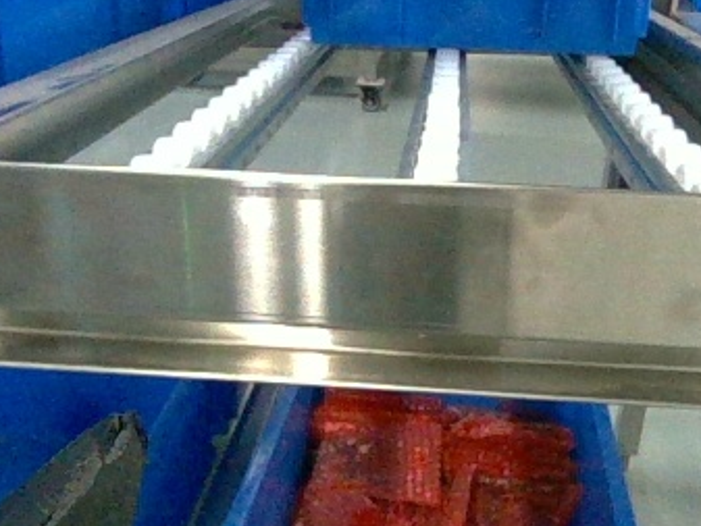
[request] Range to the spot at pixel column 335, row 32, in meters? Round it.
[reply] 0.81 meters
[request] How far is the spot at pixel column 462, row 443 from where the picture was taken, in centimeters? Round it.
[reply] 92 centimeters
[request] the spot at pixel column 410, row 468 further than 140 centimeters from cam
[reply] No
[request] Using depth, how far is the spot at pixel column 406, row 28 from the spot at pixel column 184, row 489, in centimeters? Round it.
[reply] 55 centimeters
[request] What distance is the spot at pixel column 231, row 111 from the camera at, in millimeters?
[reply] 566 millimeters
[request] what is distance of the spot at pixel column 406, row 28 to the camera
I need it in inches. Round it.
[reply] 31 inches
